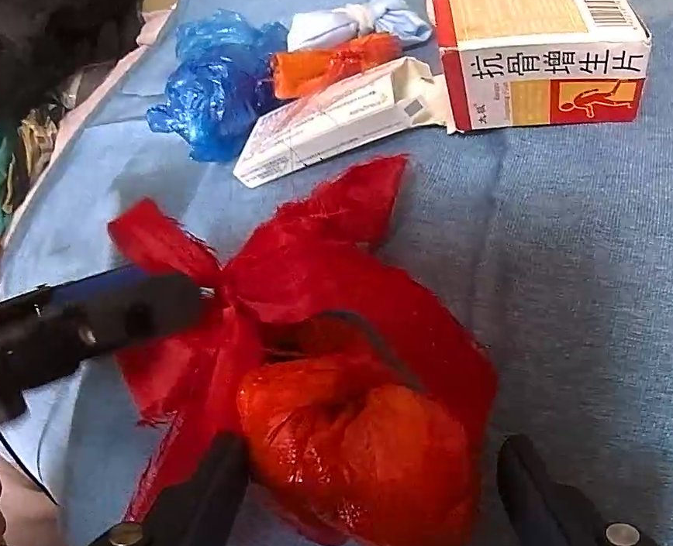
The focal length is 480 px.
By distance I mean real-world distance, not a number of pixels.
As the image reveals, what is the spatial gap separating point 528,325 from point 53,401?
0.284 m

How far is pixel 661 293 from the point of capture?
12.6cm

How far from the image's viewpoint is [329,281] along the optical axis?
12.9cm

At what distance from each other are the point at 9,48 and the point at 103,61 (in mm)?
171

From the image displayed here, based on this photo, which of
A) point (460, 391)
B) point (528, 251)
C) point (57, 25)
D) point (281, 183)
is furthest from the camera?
point (57, 25)

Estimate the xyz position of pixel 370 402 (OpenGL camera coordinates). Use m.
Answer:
(0.007, -0.029, -0.103)

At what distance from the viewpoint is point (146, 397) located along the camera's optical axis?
0.142m

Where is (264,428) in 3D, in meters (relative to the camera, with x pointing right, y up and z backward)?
(-0.017, -0.036, -0.105)

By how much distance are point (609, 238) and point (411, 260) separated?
73 millimetres

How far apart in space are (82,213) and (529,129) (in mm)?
345

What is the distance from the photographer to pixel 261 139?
241mm

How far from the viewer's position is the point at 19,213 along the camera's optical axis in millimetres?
517

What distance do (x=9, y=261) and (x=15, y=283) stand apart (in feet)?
0.201

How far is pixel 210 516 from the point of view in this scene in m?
0.083

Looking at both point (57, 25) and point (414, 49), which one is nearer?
point (414, 49)

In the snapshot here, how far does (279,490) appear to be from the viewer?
0.331 feet

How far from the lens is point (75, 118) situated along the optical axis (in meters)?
0.602

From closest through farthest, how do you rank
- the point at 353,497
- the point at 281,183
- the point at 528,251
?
the point at 353,497 → the point at 528,251 → the point at 281,183

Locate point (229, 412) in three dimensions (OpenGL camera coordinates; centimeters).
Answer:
(-2.9, -3.8, -12.4)

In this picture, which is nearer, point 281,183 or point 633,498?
point 633,498

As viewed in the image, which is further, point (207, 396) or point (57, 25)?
point (57, 25)

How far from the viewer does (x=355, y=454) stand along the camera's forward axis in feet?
0.311

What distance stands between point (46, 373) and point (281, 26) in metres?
0.250
